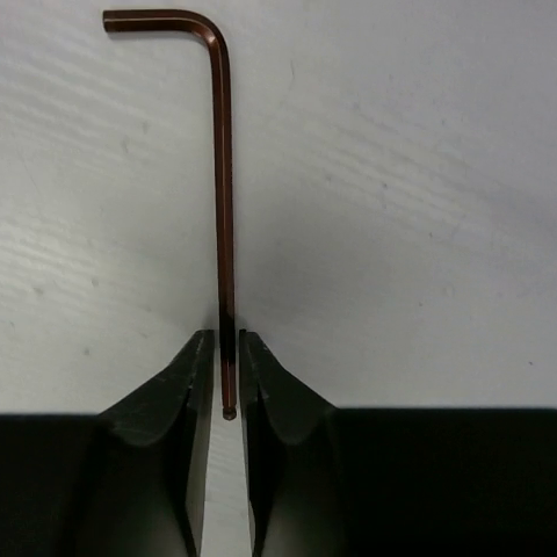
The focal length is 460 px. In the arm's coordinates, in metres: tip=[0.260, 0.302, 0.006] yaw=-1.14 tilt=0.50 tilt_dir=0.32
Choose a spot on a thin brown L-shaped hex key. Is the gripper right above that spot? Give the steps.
Thin brown L-shaped hex key: pixel (118, 20)
Where the gripper would land: (224, 340)
Error right in the picture ≈ -0.025 m
Error up in the picture ≈ 0.092 m
Picture right, in the arm's axes = (cos(yaw), sin(yaw)) = (cos(-1.14), sin(-1.14)) = (0.418, -0.909)
Picture up, in the arm's axes = (-sin(yaw), cos(yaw)) = (0.909, 0.418)
Move = error right · picture right + error up · picture up = -0.025 · (0.418, -0.909) + 0.092 · (0.909, 0.418) = (0.073, 0.061) m
Goal = tip + move = (0.260, 0.302) + (0.073, 0.061) = (0.333, 0.363) m
Length of the move = √(0.073² + 0.061²) = 0.095 m
Lined up (within 0.02 m)? 0.095 ≥ 0.02, so no
